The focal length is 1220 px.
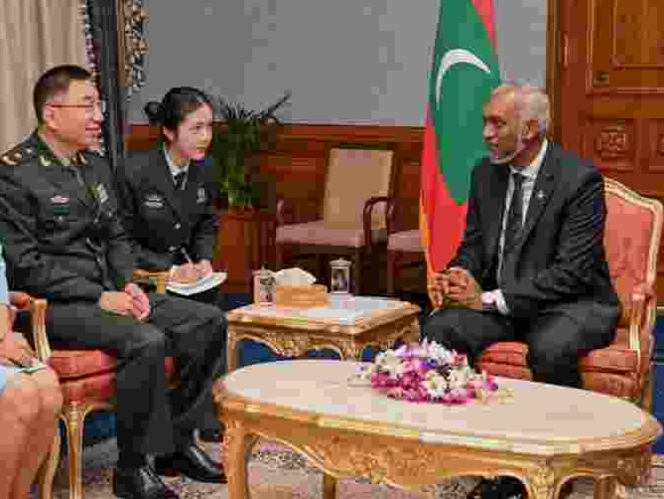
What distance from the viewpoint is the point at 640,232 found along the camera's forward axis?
431cm

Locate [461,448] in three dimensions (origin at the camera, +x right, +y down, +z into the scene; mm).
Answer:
(301, 464, 2855)

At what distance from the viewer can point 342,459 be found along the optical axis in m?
3.05

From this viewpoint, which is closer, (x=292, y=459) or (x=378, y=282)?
(x=292, y=459)

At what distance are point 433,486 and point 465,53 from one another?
248 cm

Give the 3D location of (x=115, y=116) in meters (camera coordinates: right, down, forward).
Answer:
(-1.25, -0.77, 7.05)

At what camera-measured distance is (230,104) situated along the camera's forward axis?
820 centimetres

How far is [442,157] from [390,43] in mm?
2002

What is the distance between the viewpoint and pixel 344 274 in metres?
4.95

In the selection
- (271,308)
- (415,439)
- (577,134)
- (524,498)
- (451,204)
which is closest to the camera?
(415,439)

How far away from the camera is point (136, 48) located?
719 centimetres

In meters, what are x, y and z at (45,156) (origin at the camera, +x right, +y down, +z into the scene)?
(-0.93, -0.30, 3.97)

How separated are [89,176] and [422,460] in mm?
1734

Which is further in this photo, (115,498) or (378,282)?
(378,282)

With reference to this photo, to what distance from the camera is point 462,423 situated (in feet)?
9.60

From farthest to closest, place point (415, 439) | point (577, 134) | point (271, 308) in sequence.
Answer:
point (577, 134), point (271, 308), point (415, 439)

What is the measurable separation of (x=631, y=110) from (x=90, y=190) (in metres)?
3.85

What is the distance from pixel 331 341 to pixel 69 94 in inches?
47.2

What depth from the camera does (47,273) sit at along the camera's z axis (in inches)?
154

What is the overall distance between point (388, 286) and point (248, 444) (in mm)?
3553

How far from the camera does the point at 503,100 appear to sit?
13.3ft

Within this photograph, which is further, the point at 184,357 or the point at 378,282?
the point at 378,282

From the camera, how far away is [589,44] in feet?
23.0
